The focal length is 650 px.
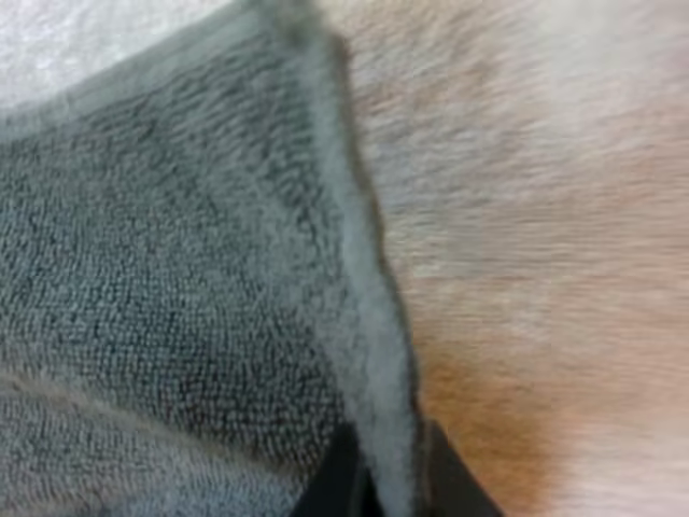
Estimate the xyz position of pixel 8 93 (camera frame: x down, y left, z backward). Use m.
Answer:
(-0.044, 0.087, -0.166)

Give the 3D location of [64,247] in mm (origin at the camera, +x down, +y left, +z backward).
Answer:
(-5, 71, -163)

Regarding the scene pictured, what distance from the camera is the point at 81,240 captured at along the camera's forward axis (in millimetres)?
161

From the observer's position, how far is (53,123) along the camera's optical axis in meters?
0.159

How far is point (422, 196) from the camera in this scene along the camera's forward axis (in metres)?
0.150

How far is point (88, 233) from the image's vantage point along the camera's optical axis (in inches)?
6.29

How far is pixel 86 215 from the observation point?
0.159m

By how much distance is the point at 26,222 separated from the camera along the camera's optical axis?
0.544 ft

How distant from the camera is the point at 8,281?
0.553 feet

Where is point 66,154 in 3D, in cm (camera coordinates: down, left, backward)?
(-2.7, 6.9, -15.8)

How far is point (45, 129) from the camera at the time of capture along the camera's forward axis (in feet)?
0.525

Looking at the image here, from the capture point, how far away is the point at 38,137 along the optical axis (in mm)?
161
